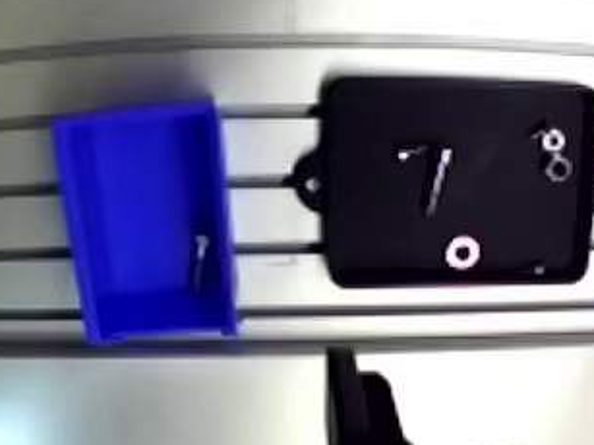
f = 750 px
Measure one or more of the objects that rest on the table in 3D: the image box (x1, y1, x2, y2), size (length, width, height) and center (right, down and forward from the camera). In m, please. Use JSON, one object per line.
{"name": "blue plastic bin", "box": [54, 103, 238, 344], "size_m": [0.161, 0.104, 0.068], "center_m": [-0.096, 0.001, 0.496]}

